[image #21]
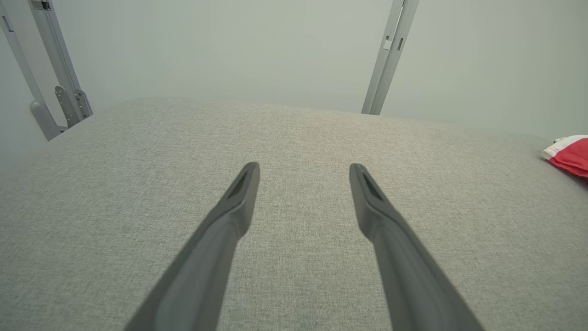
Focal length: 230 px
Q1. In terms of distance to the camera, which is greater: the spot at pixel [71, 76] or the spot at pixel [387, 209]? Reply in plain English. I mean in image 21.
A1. Looks like the spot at pixel [71, 76].

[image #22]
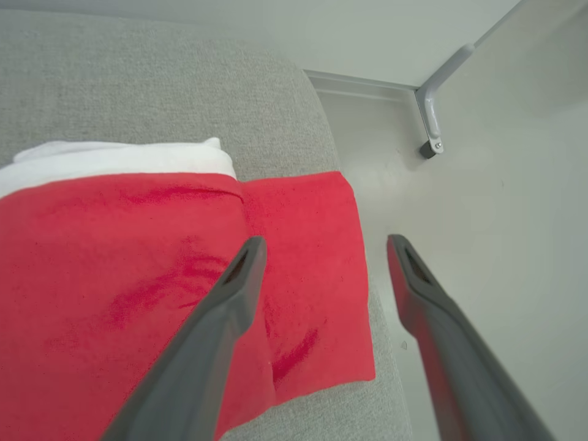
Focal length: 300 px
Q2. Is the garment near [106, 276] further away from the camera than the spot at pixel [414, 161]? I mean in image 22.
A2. nope

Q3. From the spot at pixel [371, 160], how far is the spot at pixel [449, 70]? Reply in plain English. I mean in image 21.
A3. Looks like 0.645 m.

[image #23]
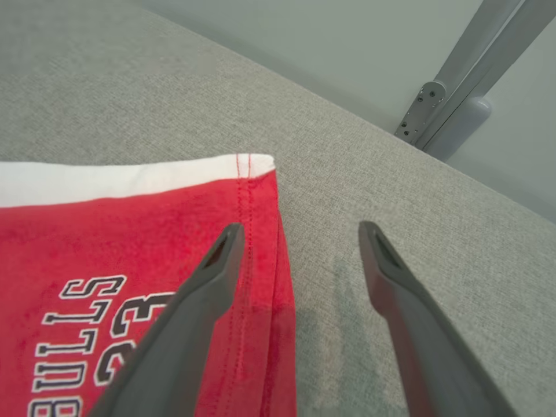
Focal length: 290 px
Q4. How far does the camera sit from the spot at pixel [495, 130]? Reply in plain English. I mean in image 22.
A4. Roughly 0.970 m from the viewpoint.

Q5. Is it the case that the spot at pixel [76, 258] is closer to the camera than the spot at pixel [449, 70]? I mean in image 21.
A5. yep

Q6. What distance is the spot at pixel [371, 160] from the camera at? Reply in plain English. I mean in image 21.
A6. Maybe 0.310 m.

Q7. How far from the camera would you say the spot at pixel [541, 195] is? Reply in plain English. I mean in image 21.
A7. It's about 0.294 m away.

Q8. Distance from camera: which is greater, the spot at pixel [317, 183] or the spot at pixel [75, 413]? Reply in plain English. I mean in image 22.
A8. Farther: the spot at pixel [317, 183]

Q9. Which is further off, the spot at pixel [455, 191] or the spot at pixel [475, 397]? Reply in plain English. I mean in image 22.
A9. The spot at pixel [455, 191], I'd say.

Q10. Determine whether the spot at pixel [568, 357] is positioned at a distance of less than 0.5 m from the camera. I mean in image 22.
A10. nope

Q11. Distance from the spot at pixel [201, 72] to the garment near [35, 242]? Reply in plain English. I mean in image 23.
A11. Roughly 0.151 m in a straight line.

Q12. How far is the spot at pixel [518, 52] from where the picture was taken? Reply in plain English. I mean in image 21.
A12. About 0.685 m from the camera.

